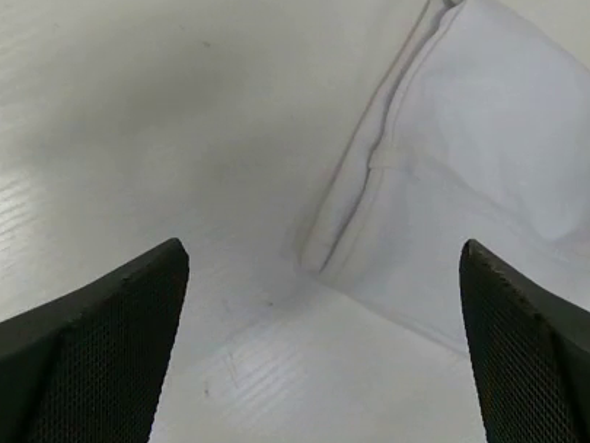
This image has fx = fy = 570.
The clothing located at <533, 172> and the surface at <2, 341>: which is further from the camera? The clothing located at <533, 172>.
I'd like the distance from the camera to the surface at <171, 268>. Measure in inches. Roughly 5.6in.
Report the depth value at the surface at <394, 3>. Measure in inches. Roughly 11.2in.
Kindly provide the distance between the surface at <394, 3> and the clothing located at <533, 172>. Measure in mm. Roughly 128mm.
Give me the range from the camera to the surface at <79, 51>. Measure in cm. Roughly 24.2cm.
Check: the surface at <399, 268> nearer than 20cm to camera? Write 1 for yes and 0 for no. 0
